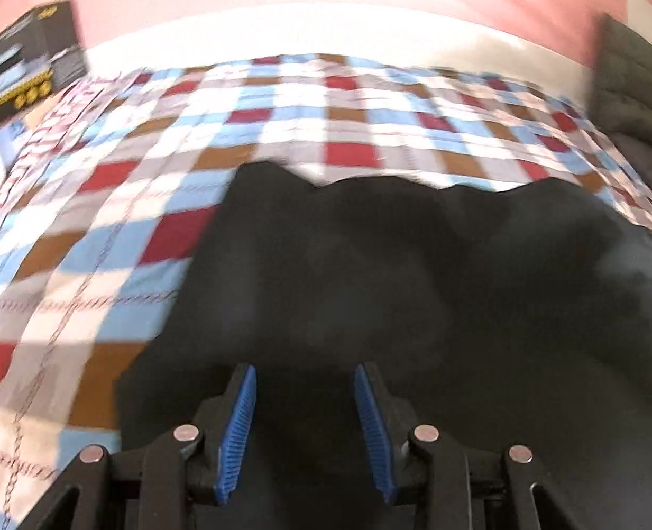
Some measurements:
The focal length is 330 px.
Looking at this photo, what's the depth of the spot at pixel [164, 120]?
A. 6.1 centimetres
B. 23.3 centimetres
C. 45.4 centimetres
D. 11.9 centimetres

C.

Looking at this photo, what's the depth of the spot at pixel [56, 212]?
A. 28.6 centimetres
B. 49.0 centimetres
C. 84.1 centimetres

A.

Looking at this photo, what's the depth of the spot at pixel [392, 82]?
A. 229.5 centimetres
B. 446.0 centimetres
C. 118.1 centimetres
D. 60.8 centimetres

D.

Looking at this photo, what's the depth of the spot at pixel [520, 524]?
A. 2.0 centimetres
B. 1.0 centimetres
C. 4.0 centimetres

C.

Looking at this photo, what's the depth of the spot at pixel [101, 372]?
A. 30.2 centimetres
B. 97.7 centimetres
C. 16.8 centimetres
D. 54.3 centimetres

C.

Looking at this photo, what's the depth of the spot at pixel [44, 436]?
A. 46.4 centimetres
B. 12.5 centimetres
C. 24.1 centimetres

B.

